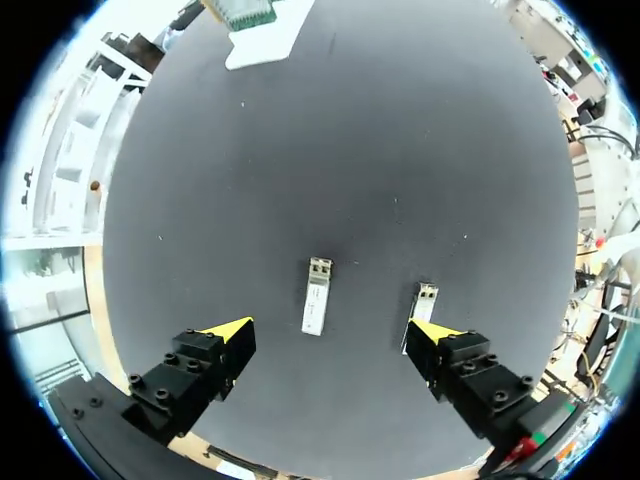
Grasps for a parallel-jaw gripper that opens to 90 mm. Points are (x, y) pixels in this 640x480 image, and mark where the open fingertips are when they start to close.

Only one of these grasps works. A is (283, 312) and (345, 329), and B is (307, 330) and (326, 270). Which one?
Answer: A

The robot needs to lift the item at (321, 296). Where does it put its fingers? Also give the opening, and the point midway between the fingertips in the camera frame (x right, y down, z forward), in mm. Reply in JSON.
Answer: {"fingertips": [[293, 293], [342, 303]], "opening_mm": 37, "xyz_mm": [-9, 39, 150]}

